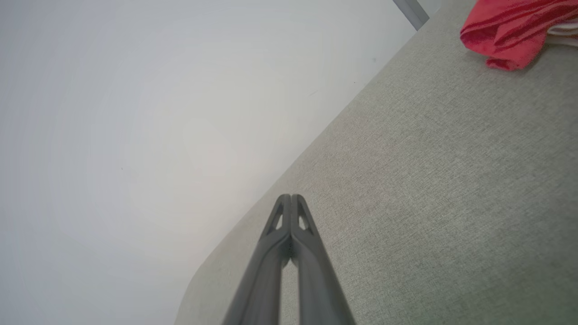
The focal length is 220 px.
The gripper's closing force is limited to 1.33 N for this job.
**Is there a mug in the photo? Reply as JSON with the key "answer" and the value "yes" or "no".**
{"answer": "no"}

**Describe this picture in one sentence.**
A grey two-fingered gripper points over a plain grey surface beside a pale wall, with a bunched red cloth and a bit of white fabric in the top right corner.

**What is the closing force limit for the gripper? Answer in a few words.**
1.33 N

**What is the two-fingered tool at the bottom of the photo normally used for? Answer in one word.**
Gripping

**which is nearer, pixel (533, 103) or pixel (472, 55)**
Pixel (533, 103)

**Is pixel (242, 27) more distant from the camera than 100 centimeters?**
No

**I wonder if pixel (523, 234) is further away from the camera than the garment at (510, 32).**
No

